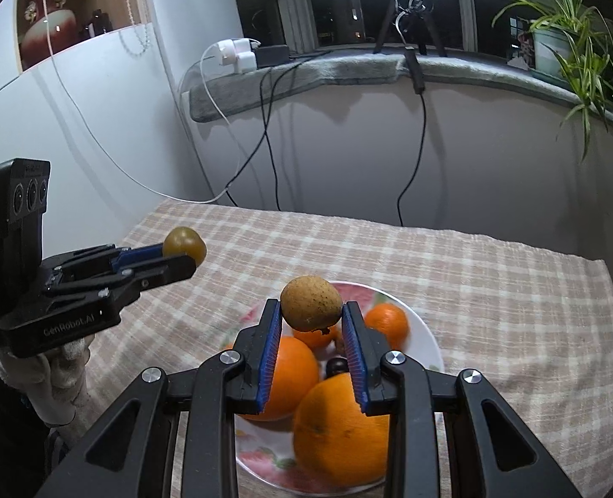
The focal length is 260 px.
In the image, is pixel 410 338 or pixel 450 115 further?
pixel 450 115

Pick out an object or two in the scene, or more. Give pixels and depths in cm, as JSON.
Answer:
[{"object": "dark round fruit", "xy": [336, 366], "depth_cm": 18.0}, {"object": "bowl", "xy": [423, 335], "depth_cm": 17.9}, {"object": "small tan round fruit", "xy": [310, 308], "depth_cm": 11.2}]

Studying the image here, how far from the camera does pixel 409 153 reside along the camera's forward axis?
38.0 centimetres

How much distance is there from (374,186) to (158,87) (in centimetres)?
49.6

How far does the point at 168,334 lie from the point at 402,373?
0.266 meters

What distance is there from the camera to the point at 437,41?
10.95 inches

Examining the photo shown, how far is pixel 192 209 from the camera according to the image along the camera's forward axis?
431 millimetres

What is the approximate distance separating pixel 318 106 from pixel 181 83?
0.334 metres

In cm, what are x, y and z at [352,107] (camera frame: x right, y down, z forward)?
(7.2, -22.2, 36.2)

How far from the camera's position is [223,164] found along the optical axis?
1.819ft

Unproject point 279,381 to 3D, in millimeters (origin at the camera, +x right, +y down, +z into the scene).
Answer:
(-17, 81, 143)

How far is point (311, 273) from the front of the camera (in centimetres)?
28.5

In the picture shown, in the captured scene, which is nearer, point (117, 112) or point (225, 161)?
point (117, 112)

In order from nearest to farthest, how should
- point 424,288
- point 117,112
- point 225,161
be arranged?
1. point 424,288
2. point 117,112
3. point 225,161

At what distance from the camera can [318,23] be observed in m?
0.826

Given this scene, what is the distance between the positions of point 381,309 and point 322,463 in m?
0.116

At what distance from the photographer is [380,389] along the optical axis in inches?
2.73

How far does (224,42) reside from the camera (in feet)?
1.114
